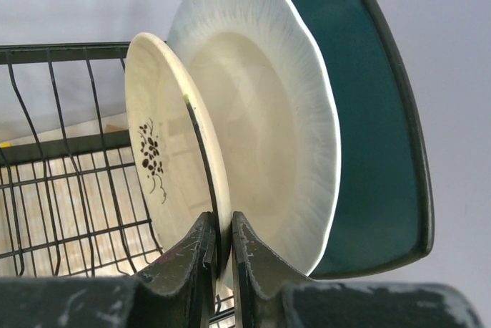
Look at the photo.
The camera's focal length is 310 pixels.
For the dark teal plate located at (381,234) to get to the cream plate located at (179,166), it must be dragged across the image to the left.
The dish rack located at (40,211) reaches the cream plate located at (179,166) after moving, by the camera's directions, 20.6 centimeters right, 5.2 centimeters up and 18.8 centimeters back.
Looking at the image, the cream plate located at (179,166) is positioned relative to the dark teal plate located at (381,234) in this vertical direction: up.
